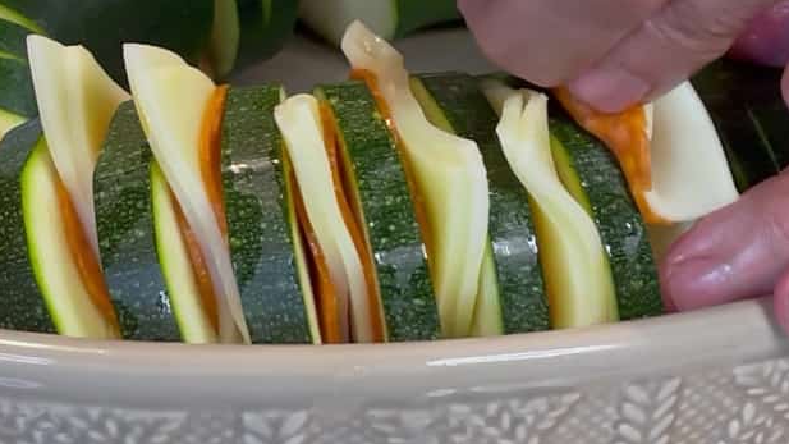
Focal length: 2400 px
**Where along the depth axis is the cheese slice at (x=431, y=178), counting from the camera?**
I'd say 37.2 cm.

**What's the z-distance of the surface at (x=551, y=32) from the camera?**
The camera is 35.7 cm from the surface at (x=551, y=32).

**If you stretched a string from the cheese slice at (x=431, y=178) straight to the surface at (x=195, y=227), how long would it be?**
roughly 3.7 cm

